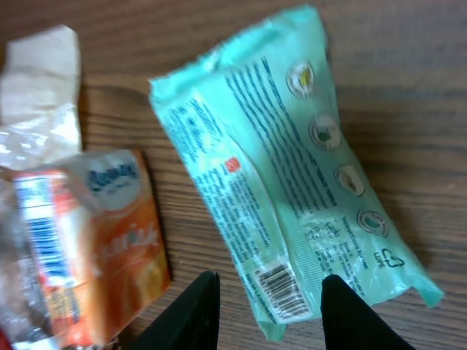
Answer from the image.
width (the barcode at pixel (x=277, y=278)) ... 1.3 centimetres
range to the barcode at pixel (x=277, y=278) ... 12.6 centimetres
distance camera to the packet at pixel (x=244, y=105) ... 11.4 centimetres
